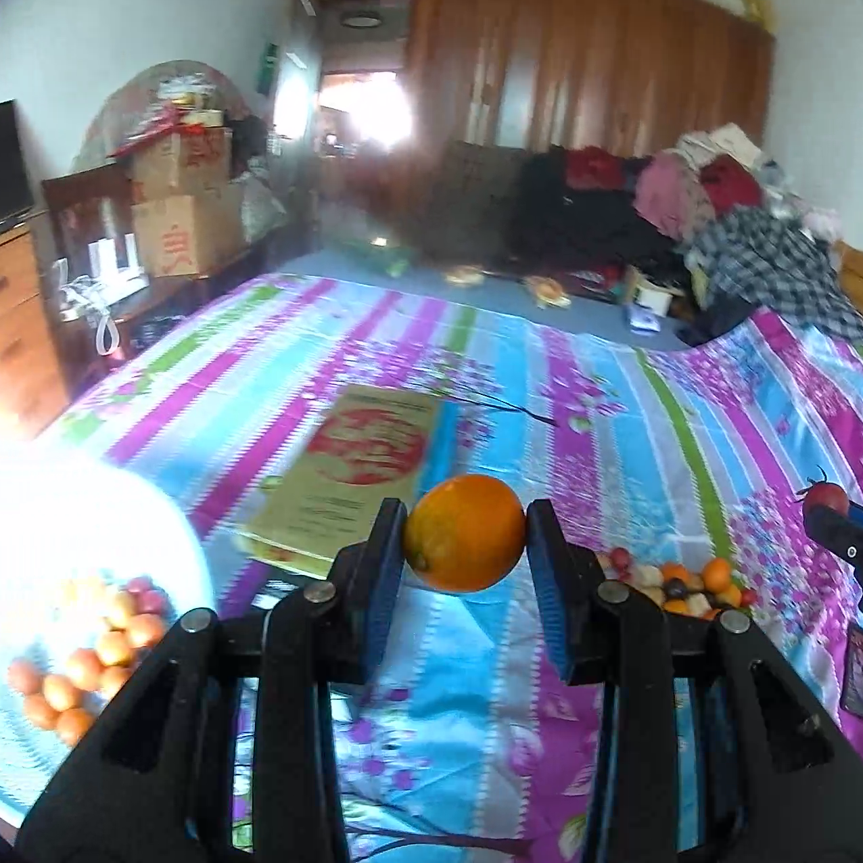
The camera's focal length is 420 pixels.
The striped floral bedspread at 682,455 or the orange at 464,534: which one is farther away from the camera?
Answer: the striped floral bedspread
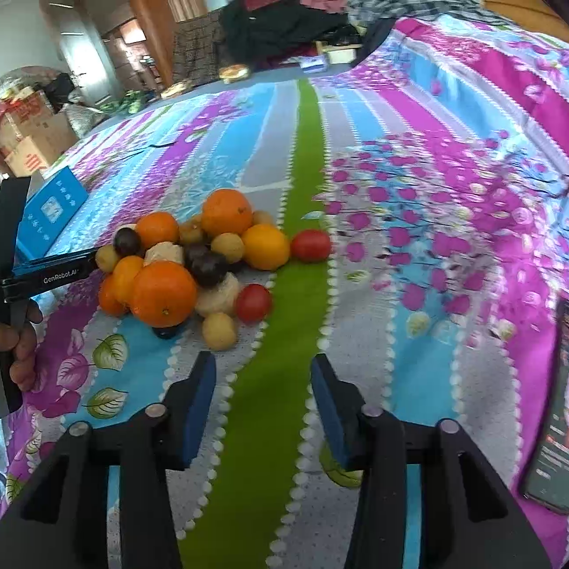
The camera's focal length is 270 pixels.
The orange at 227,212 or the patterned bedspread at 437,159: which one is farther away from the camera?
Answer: the patterned bedspread
